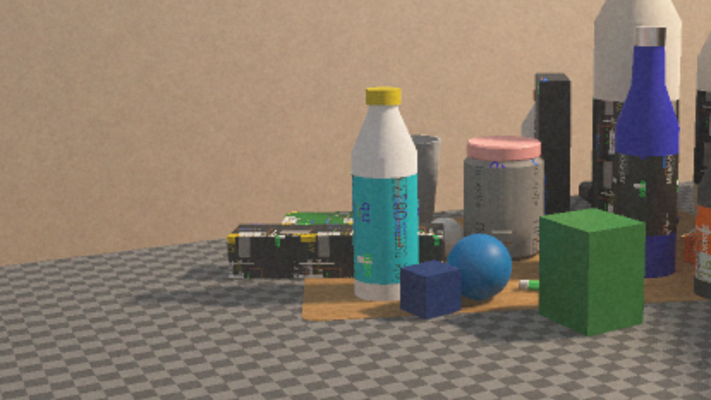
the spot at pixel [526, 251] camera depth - 39.1 inches
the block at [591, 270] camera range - 30.2 inches
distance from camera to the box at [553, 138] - 42.2 inches
